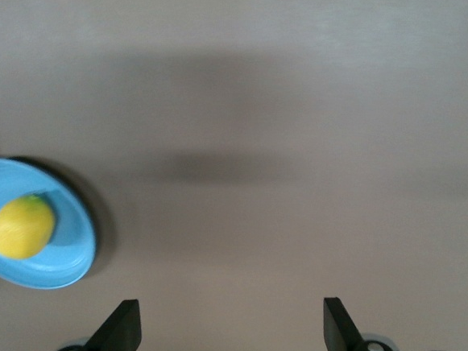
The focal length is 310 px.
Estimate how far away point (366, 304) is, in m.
0.440
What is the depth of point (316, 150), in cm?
35.8
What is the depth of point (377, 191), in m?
0.370
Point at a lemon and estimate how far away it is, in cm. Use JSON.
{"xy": [24, 221], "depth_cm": 37.4}
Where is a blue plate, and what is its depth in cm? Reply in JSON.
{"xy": [66, 259], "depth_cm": 44.7}
